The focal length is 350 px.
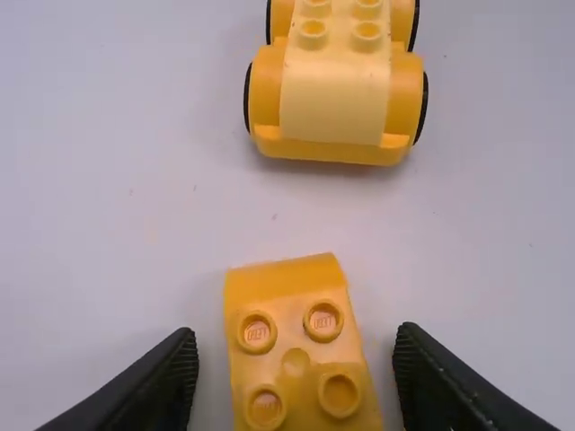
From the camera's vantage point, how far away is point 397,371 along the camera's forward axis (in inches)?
3.67

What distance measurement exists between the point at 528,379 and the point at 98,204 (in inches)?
5.84

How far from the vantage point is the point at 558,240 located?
116 millimetres

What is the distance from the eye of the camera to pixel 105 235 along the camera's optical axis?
0.395ft

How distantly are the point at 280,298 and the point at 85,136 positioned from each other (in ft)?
0.371

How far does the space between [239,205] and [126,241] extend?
0.040 metres

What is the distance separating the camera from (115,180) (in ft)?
0.430

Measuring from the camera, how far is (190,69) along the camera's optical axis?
160mm

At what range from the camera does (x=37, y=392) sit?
9.8 cm

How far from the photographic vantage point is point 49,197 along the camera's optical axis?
0.420 ft

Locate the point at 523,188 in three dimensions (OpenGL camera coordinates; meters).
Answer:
(0.082, 0.011, -0.126)

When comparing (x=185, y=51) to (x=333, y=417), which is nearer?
(x=333, y=417)

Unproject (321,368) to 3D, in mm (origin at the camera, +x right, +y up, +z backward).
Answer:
(6, -33, -78)

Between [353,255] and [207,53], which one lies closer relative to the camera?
[353,255]

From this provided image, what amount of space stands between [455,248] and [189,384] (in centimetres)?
9.0

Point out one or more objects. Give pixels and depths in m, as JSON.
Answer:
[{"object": "smaller loose yellow block", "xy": [296, 358], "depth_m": 0.079}]

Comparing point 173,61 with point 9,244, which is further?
point 173,61

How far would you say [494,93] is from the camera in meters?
0.148
